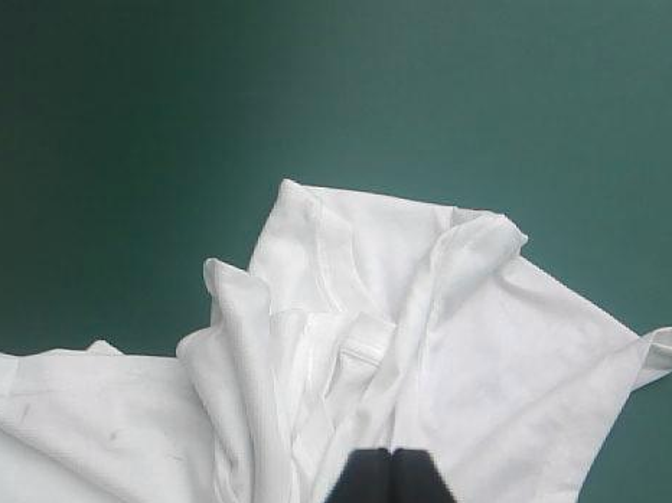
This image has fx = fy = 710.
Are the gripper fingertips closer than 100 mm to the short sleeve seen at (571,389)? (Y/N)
N
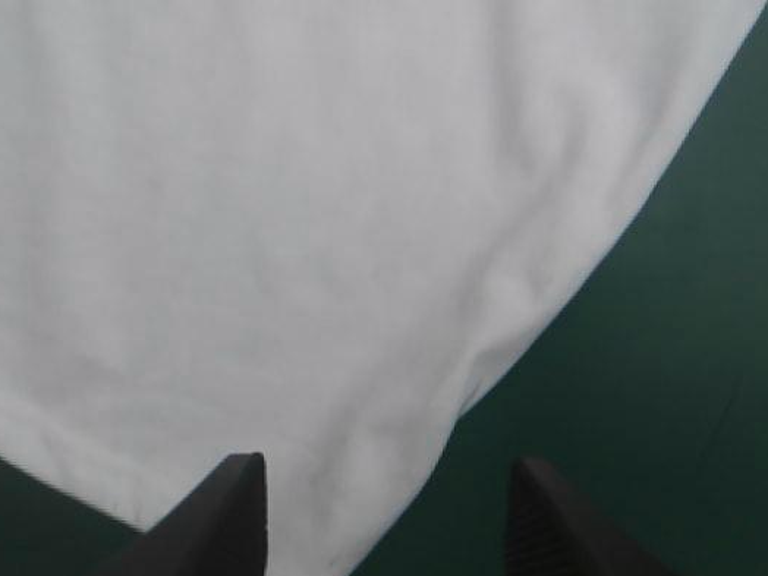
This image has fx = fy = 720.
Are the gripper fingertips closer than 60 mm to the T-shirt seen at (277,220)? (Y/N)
N
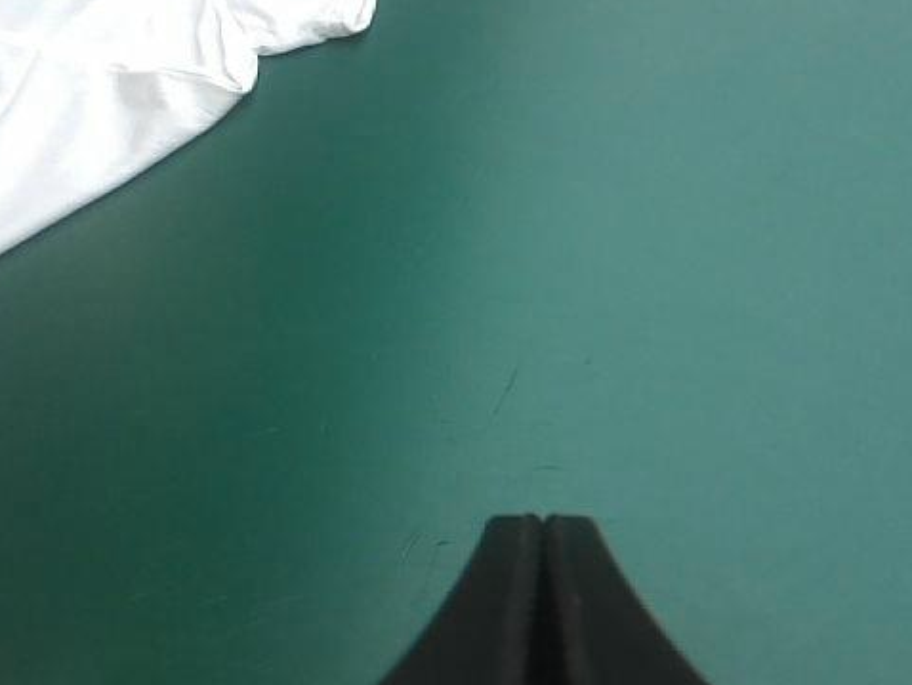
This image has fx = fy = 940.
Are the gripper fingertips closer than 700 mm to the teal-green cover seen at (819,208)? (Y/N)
Y
